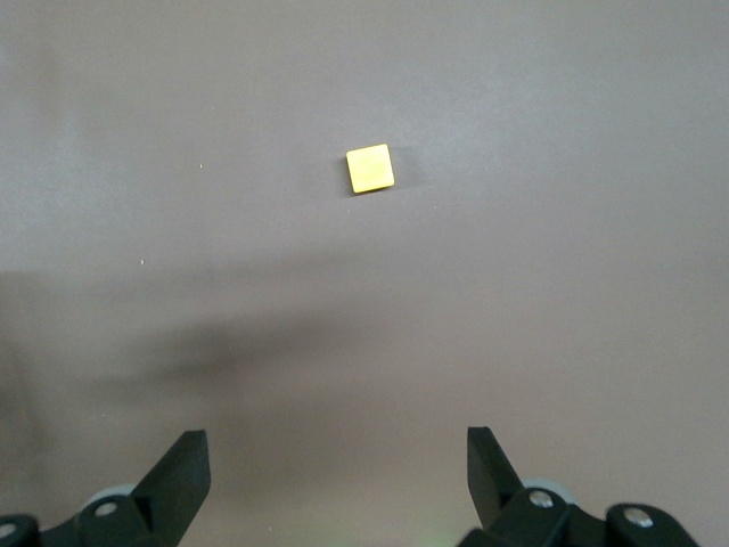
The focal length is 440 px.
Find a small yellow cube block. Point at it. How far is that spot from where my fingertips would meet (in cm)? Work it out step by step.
Where the fingertips would meet: pixel (338, 435), depth ~ 16.4 cm
Small yellow cube block: pixel (370, 165), depth ~ 52.8 cm
Ahead = object depth - fingertip depth = 52.8 - 16.4 = 36.4 cm
Right of the fingertips ~ 1.5 cm
Down from the fingertips ~ -19.1 cm
Total distance = sqrt(ahead**2 + right**2 + down**2) = sqrt(36.4**2 + 1.5**2 + (-19.1)**2) = 41.1 cm
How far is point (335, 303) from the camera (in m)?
0.603
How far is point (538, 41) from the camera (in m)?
0.542
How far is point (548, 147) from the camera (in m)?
0.565
